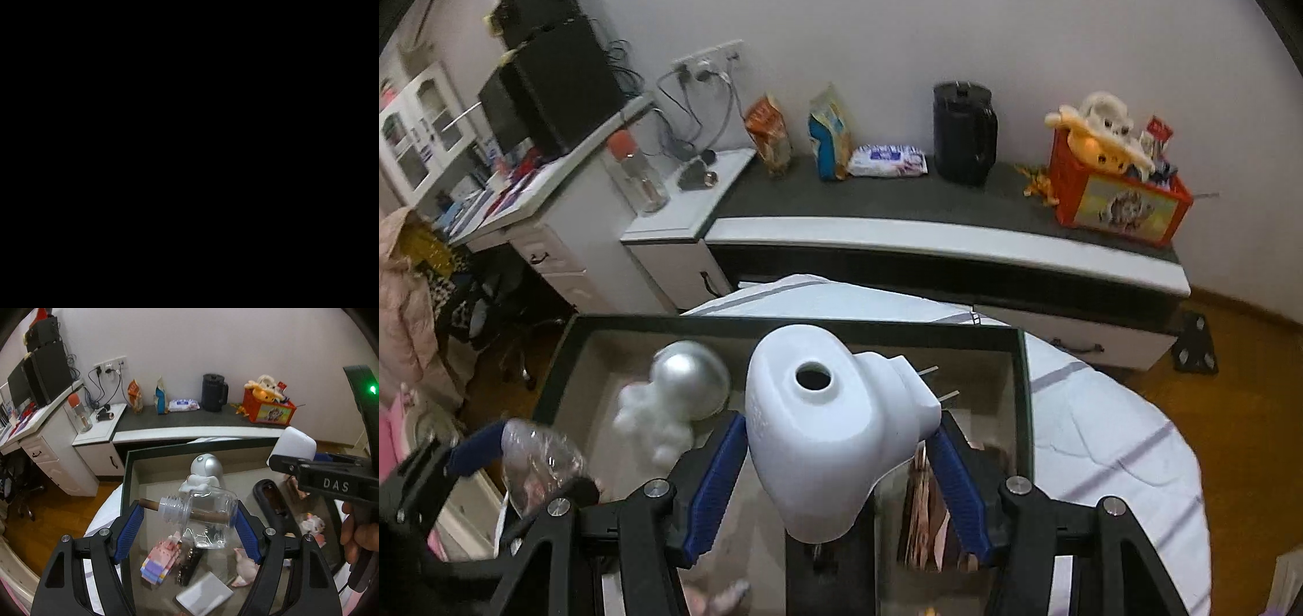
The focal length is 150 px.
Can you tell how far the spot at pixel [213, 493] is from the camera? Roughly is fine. 0.10 m
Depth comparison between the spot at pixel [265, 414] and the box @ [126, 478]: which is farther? The spot at pixel [265, 414]
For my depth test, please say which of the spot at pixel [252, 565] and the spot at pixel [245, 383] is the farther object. The spot at pixel [245, 383]
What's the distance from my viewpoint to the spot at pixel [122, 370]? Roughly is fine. 0.73 m
